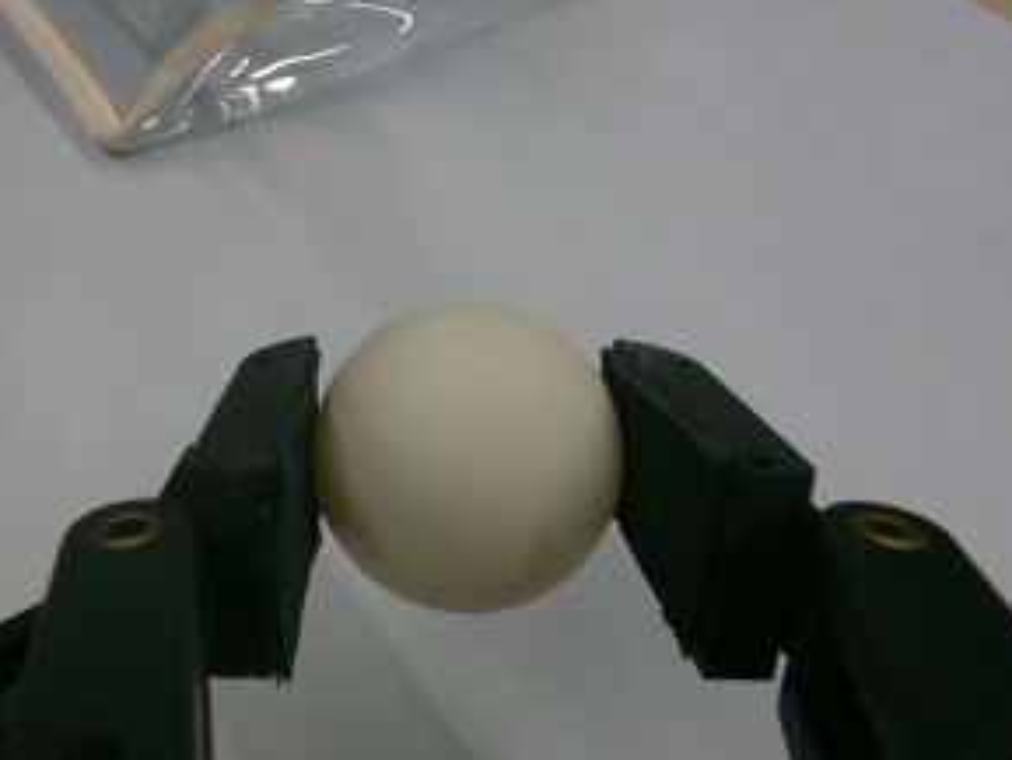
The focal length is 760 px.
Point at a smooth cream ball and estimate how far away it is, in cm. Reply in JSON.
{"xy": [467, 429], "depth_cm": 7.1}
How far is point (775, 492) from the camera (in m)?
0.07
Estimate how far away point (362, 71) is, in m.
0.25
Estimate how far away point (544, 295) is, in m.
0.20
